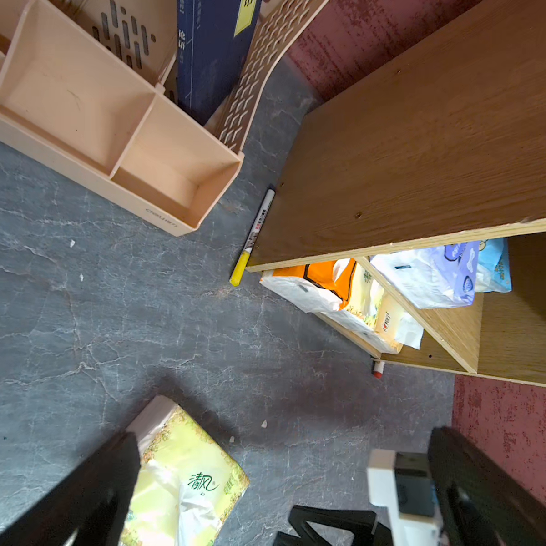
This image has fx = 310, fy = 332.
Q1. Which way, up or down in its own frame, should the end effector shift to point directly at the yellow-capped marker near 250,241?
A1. Down.

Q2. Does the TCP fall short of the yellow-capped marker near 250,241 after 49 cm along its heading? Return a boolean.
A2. False

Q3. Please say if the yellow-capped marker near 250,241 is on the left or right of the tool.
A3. Left.

